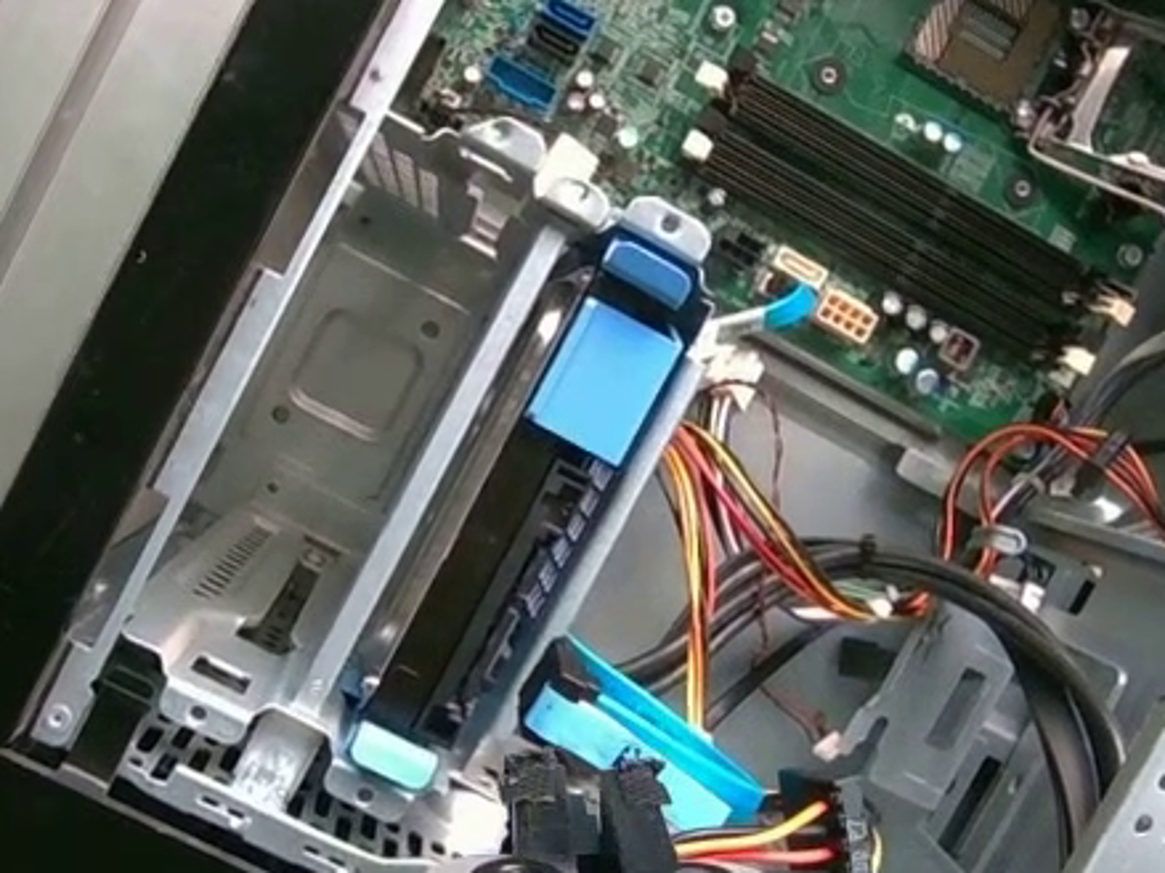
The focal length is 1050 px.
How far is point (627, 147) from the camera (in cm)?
33.4
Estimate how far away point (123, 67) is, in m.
0.341
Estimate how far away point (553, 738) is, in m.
0.202
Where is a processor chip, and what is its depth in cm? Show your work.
Location: (988, 35)
Edges: (938, 2), (1043, 65)
Apparent span = sqrt((1043 - 938)^2 + (65 - 2)^2) = 122 px
Actual span ≈ 4.0 cm
Depth = focal length * actual span / apparent span = 1050 * 4.0 / 122 = 34.4 cm
